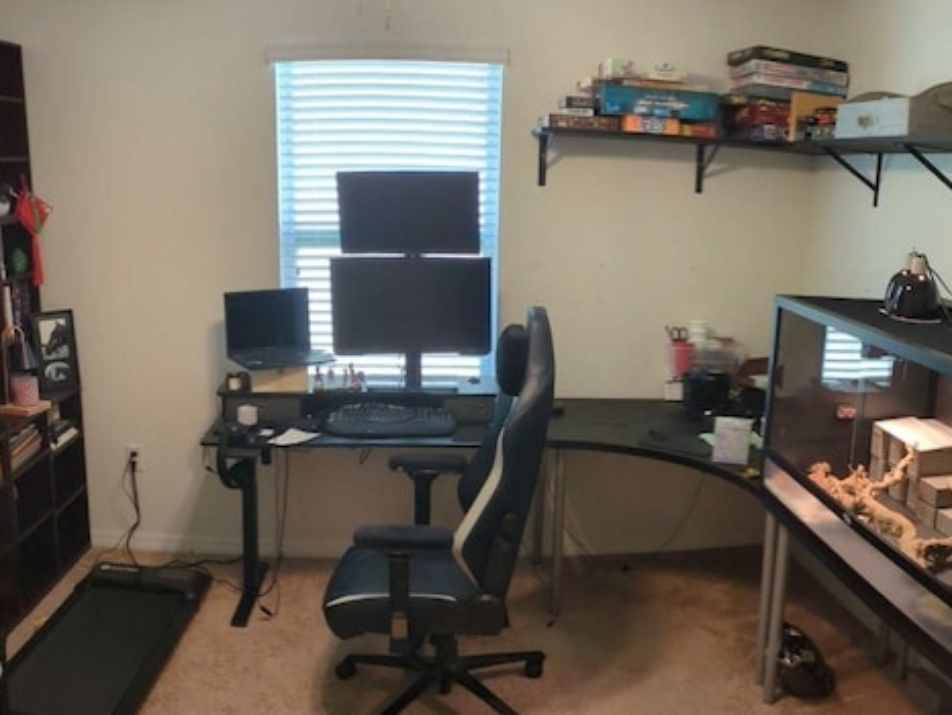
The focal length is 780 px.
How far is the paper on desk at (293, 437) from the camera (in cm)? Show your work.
Edges: (267, 443), (319, 434)
Actual size ≈ 18.9 cm
Size in the image = √((319 - 267)² + (443 - 434)²) = 53 px
Depth = focal length · actual size / size in the image = 780 · 18.9 / 53 = 278.2 cm
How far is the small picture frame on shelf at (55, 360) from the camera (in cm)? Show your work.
Edges: (51, 311), (61, 398)
Actual size ≈ 35.6 cm
Size in the image = √((61 - 51)² + (398 - 311)²) = 88 px
Depth = focal length · actual size / size in the image = 780 · 35.6 / 88 = 315.5 cm
